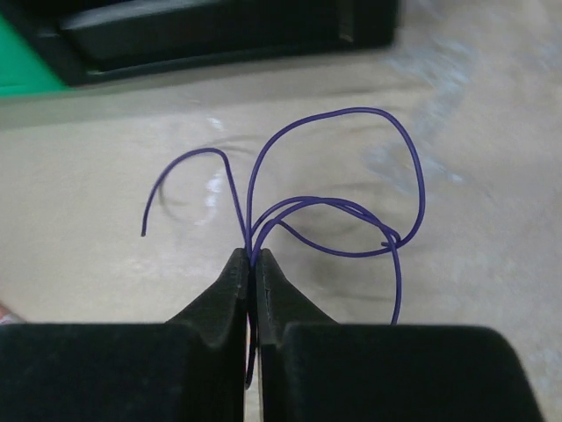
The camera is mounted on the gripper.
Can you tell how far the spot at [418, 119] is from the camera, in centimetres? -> 15.1 cm
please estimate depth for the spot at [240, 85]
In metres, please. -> 0.161 m
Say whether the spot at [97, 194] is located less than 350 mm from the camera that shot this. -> yep
